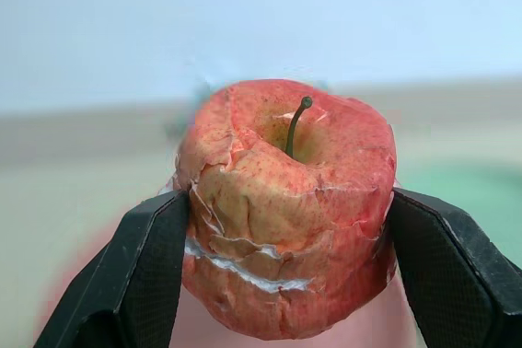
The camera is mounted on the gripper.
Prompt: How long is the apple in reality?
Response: 0.074m

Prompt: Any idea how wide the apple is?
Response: 0.050m

